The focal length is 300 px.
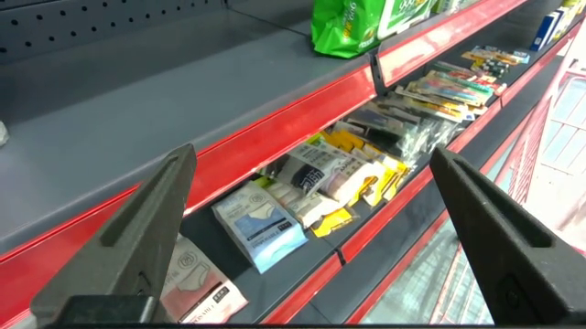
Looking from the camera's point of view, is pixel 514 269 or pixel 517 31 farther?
pixel 517 31

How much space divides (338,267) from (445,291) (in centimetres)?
60.0

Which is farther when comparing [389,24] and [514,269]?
[389,24]

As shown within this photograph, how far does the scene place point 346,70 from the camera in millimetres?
325

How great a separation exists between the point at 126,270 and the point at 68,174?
0.643 ft

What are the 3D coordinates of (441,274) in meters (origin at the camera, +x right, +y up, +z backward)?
(0.565, -0.388, -1.118)

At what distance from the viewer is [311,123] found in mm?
308

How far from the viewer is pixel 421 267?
1135mm

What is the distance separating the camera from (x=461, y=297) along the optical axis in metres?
1.057

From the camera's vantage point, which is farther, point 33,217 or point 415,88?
point 415,88

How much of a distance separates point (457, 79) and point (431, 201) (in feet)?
1.549

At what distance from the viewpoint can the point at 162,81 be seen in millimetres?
326

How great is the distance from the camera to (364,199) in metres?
0.732

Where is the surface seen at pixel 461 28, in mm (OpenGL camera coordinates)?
(266, 222, -464)

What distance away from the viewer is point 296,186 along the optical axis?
2.313 feet

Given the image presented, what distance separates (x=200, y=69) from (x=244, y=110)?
110 mm

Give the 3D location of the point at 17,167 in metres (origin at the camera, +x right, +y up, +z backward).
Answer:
(-0.211, 0.003, -0.233)

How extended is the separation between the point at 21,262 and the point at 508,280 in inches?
9.94

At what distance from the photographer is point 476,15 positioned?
0.488 meters

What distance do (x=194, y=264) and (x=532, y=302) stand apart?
0.586 m

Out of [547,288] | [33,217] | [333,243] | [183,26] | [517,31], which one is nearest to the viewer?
[547,288]

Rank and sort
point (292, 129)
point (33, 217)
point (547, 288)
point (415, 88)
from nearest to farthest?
point (547, 288)
point (33, 217)
point (292, 129)
point (415, 88)

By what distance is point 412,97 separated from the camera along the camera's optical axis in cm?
99.7
